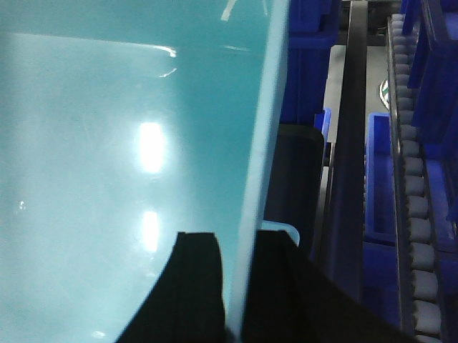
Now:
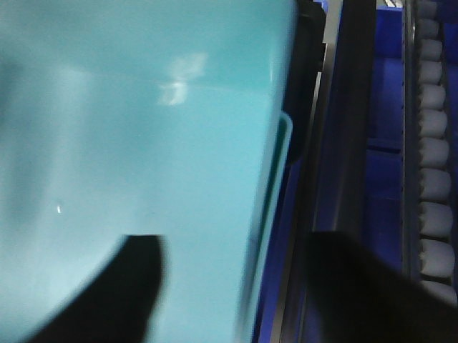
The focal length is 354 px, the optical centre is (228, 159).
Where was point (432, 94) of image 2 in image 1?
[417, 204]
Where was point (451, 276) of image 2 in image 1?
out of view
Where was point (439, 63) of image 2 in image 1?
[422, 178]
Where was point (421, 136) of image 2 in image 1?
[410, 241]
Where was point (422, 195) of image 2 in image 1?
[415, 294]
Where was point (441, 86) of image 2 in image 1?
[425, 197]
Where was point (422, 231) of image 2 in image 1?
[416, 327]
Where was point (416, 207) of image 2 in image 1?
[410, 304]
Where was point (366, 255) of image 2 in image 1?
on the gripper
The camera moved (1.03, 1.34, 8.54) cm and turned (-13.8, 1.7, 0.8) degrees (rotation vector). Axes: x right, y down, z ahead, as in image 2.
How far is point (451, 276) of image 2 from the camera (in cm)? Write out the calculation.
In image 1: out of view, so can't triangulate
Depth: about 30.8 cm
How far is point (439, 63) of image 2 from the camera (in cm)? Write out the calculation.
In image 1: (422, 178)
Lens distortion: small
With the camera's turn undone = (422, 178) rotated by (13.8, -1.7, -0.8) degrees = (411, 90)
Shift in x = 411 - 439 = -28 px
Pixels from centre = 411 - 228 = 183 px
Depth = (focal length * move right - pixels from centre * move ahead) / shift = (354 * 1.03 - 183 * 8.54) / (-28) = (364.62 - 1562.82) / (-28) = -1198.2 / (-28) = 42.8 cm
